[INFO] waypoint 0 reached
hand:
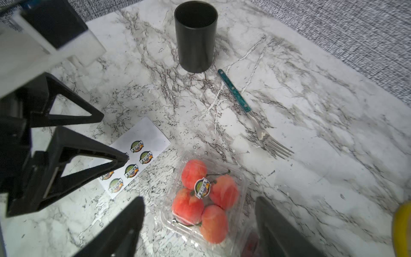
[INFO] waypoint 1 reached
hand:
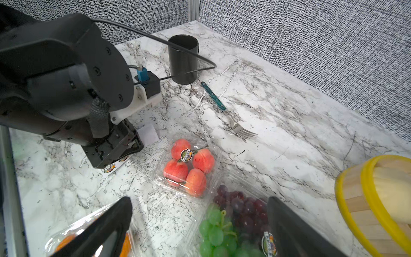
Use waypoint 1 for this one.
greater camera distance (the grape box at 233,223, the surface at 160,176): surface at 160,176
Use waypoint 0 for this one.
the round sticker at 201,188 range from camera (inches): 7.7
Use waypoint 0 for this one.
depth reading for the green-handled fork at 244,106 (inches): 11.5
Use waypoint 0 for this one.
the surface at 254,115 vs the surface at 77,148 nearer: surface at 77,148
